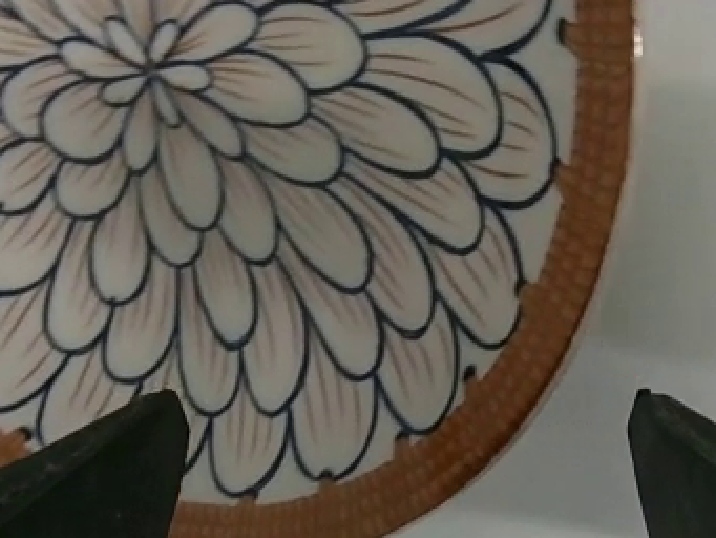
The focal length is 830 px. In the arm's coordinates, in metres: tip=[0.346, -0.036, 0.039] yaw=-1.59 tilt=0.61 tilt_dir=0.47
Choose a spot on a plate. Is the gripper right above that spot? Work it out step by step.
Plate: at (229, 106)
Where the gripper would land: (427, 380)
Error right in the picture ~ -0.046 m
Error up in the picture ~ 0.050 m
Picture right, in the arm's axes = (cos(yaw), sin(yaw)) = (cos(-1.59), sin(-1.59)) = (-0.019, -1.000)
Picture up, in the arm's axes = (-sin(yaw), cos(yaw)) = (1.000, -0.019)
Move = error right * picture right + error up * picture up = -0.046 * (-0.019, -1.000) + 0.050 * (1.000, -0.019) = (0.051, 0.045) m
New position = tip + move = (0.346, -0.036) + (0.051, 0.045) = (0.397, 0.009) m
Length of the move = sqrt(0.051**2 + 0.045**2) = 0.068 m
Lined up (within 0.02 m)? 0.068 >= 0.02, so no
